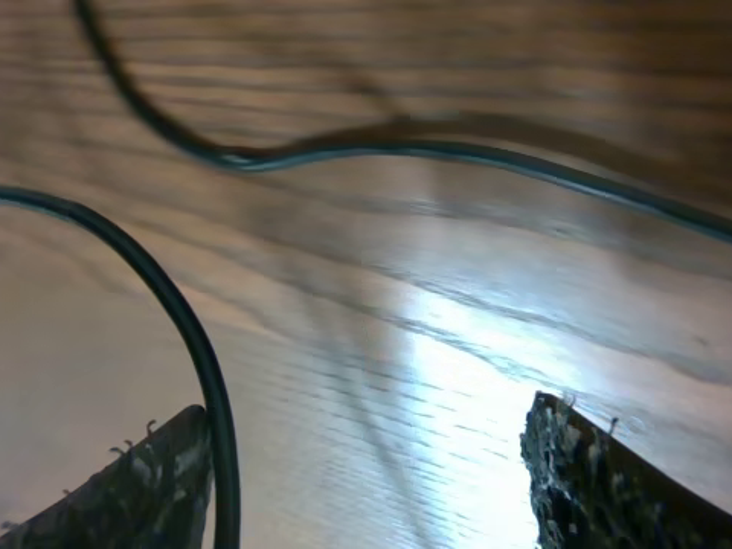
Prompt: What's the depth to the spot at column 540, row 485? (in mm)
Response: 90 mm.

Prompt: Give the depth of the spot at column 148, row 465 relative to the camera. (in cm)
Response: 7.1 cm.

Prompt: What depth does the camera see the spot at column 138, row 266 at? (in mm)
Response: 198 mm.

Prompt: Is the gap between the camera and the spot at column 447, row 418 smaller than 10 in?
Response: Yes.

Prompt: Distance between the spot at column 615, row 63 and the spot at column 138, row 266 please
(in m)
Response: 0.177 m.

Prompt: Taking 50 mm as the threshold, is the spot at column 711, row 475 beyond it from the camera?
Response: Yes.

